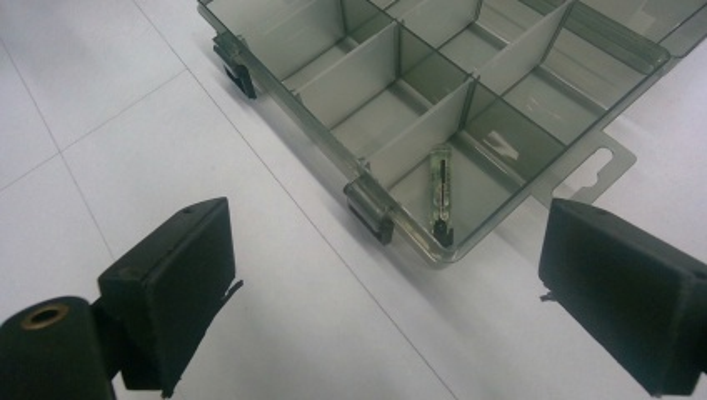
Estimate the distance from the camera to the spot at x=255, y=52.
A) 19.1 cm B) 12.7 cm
A) 19.1 cm
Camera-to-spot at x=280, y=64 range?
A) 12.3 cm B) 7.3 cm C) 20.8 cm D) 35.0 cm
C) 20.8 cm
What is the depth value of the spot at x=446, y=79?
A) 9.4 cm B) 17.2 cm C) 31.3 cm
B) 17.2 cm
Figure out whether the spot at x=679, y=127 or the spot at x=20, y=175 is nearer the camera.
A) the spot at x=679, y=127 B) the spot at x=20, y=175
A) the spot at x=679, y=127
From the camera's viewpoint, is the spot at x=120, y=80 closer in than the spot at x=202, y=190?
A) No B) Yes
A) No
